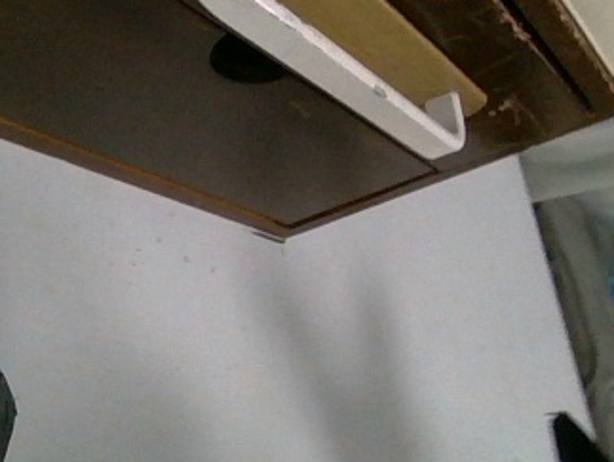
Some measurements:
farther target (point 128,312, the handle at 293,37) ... point 128,312
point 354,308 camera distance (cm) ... 53
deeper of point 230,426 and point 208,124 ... point 230,426
